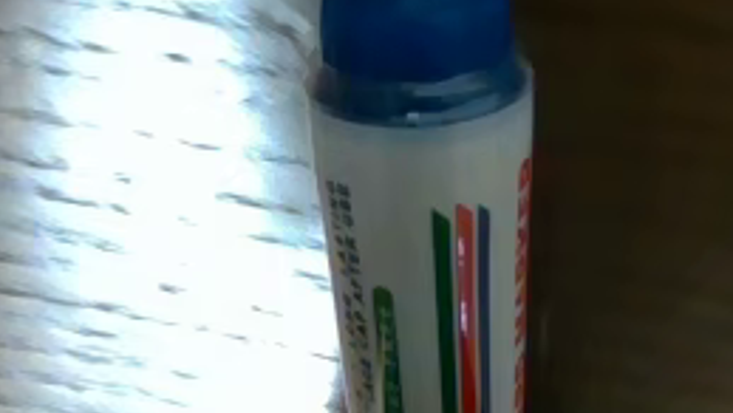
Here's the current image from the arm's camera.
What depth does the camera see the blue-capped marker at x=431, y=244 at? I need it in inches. 2.4 inches
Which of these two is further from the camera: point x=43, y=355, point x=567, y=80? point x=43, y=355
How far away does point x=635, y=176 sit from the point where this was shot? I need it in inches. 3.0 inches
